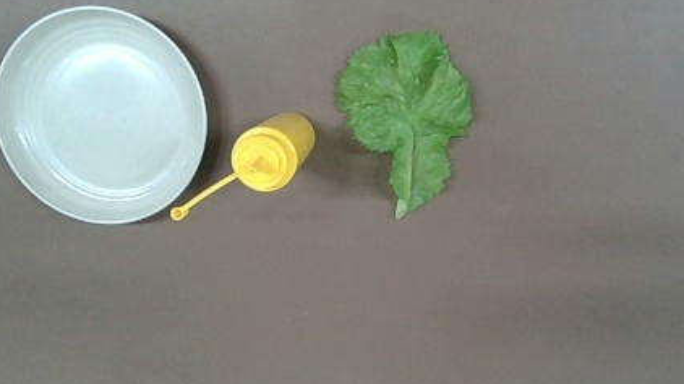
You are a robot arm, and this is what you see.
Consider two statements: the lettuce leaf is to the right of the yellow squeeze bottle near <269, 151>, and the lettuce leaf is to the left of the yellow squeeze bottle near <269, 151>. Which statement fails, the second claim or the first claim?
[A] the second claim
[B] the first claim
A

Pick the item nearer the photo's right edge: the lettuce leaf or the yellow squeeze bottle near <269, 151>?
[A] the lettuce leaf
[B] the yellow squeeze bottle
A

